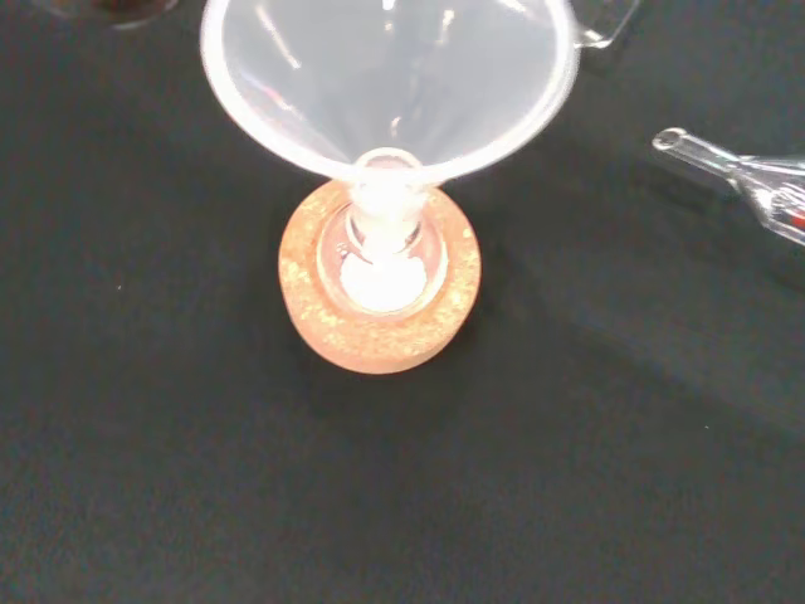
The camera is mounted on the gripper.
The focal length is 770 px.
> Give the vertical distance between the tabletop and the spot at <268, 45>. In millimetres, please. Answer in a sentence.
Its height is 129 mm.
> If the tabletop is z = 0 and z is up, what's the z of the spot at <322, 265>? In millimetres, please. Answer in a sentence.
It's 28 mm up.
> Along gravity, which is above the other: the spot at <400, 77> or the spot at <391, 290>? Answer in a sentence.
It's the spot at <400, 77>.
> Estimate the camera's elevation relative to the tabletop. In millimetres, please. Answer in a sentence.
The camera is at 314 mm.
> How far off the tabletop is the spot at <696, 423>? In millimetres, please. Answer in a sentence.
Its height is 0 mm.
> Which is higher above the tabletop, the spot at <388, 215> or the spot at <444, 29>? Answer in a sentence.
The spot at <444, 29> is higher.
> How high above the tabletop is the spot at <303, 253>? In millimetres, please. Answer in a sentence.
It's 26 mm up.
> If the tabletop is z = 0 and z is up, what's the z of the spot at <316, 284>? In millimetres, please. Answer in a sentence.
It's 26 mm up.
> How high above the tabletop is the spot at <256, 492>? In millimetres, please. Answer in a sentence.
It's 0 mm up.
